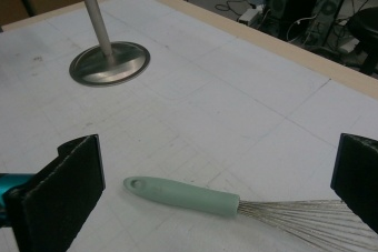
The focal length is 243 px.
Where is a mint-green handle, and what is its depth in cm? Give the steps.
Pixel: (184, 194)
Endpoints: (124, 183), (237, 207)
Size in the image = √((237 - 124)² + (207 - 183)²) = 116 px
Actual size ≈ 12.2 cm
Distance = focal length × actual size / size in the image = 243 × 12.2 / 116 = 25.6 cm
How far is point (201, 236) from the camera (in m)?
0.235
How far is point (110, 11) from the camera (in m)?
0.608
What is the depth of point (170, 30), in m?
0.525
